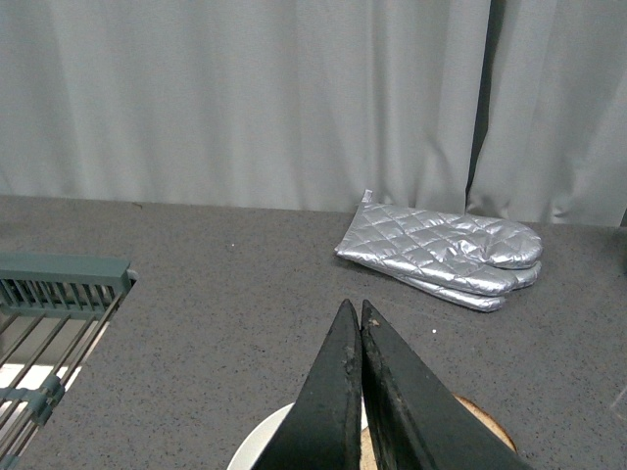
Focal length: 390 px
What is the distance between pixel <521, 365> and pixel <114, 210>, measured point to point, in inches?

~24.8 inches

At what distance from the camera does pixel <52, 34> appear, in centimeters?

The depth is 54.2 centimeters.

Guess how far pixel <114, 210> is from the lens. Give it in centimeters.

Close to 65.1 centimeters.

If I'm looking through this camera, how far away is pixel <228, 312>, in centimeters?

I'd say 46.1 centimeters.

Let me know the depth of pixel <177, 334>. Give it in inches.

It's roughly 17.1 inches from the lens.

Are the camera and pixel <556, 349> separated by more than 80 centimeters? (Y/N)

N

